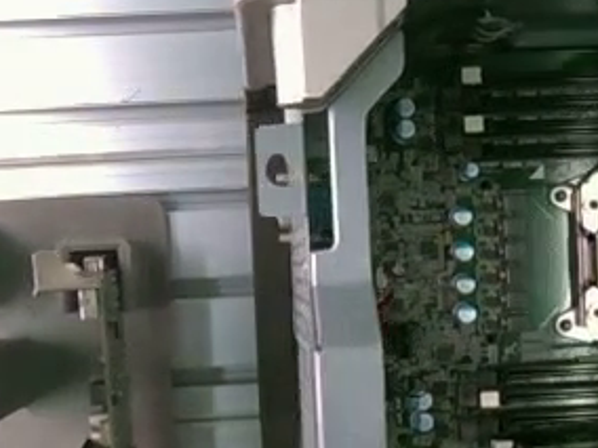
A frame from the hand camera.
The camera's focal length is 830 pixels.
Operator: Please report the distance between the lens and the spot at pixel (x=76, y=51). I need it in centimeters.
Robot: Roughly 37.5 centimeters.
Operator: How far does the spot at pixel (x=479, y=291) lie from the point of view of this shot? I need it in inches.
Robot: Roughly 14.1 inches.
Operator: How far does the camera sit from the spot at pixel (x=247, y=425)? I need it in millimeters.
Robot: Roughly 368 millimeters.
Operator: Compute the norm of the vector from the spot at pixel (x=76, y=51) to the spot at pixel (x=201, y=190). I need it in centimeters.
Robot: Roughly 8.3 centimeters.
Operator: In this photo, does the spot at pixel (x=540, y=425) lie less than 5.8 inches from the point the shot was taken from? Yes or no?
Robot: No.
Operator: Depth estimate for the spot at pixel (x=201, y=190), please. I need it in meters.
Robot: Roughly 0.373 meters.
